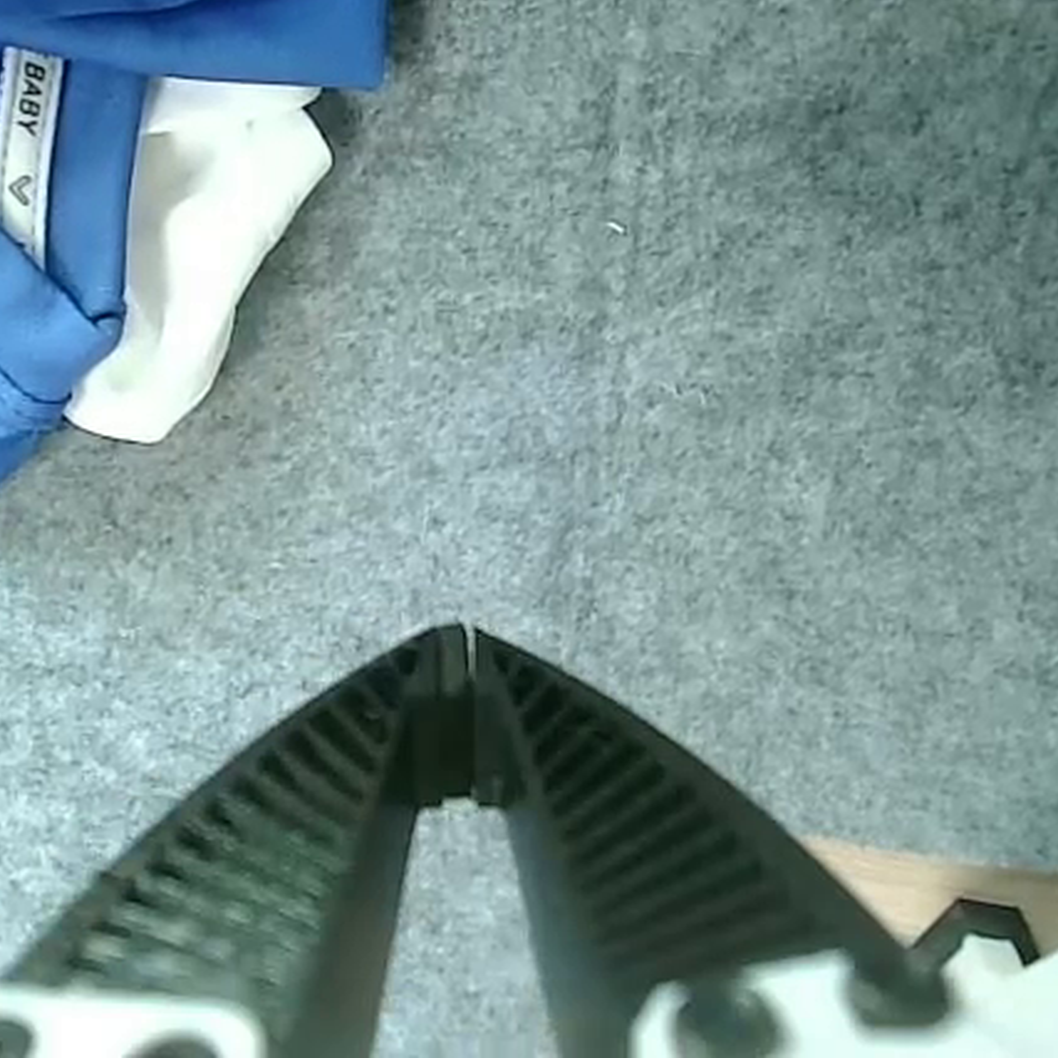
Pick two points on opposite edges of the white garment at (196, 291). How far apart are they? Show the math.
True size ≈ 7.6 cm
Opposite edges: (155, 443), (253, 87)
Size in the image = √((253 − 155)² + (443 − 87)²) = 369 px
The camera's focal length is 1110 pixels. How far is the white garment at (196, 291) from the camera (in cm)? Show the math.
Depth = focal length × true size / size in the image = 1110 × 7.6 / 369 = 22.9 cm
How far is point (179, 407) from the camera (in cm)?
23.3
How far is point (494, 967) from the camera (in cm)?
27.1
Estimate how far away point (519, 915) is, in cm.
26.5
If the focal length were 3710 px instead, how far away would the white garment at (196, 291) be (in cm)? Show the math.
Depth = focal length × true size / size in the image = 3710 × 7.6 / 369 = 76.4 cm
